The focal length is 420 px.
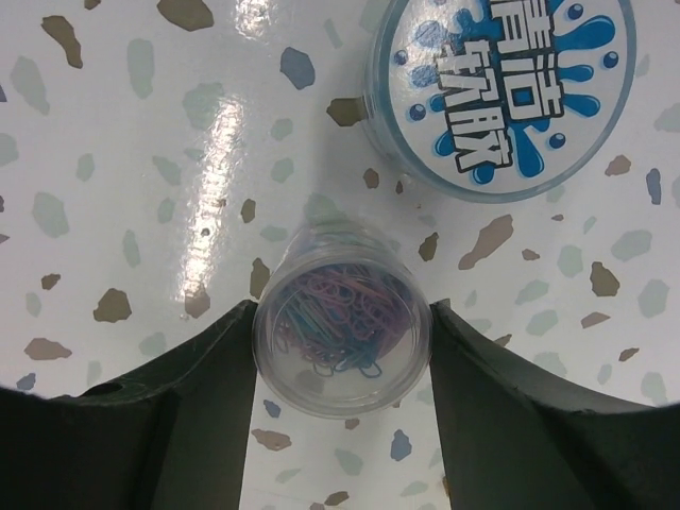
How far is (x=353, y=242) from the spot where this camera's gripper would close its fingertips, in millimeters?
27

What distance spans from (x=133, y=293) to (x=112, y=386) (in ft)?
0.403

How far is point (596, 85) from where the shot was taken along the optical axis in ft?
0.332

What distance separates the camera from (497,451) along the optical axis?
74 mm

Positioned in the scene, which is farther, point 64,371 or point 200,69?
point 64,371

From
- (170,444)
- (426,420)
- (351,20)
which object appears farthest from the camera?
(426,420)

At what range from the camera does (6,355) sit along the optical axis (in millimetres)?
195

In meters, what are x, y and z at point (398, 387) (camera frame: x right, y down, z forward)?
(0.016, 0.041, 0.135)

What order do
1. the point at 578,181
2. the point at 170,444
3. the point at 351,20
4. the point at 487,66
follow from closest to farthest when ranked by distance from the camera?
the point at 170,444, the point at 487,66, the point at 351,20, the point at 578,181

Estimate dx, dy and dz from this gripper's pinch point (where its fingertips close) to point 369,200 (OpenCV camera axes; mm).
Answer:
(10, -44, 29)

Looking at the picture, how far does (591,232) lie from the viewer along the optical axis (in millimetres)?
186

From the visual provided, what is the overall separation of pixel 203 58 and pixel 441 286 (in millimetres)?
137

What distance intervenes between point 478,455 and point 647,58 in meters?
0.172

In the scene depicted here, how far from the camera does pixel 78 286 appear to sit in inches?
7.30

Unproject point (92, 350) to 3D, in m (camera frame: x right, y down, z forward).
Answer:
(-0.120, 0.042, 0.195)

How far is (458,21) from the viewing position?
96 mm

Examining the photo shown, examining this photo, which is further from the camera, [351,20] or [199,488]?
[351,20]

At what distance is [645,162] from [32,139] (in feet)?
0.836

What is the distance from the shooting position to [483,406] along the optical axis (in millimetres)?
81

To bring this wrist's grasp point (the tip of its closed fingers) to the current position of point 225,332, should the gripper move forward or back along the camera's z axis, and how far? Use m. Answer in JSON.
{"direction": "back", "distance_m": 0.037}

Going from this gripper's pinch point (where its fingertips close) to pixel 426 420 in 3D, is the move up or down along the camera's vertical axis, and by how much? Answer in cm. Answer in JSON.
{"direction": "down", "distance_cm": 6.3}

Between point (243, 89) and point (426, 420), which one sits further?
point (426, 420)

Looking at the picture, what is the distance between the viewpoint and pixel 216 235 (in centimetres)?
18.1

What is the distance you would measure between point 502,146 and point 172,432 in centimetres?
9.6

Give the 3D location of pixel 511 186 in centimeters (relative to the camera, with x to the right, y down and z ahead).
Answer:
(4.2, -1.9, 10.8)

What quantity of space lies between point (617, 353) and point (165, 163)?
0.749 ft

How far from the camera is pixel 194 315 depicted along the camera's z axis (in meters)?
0.192
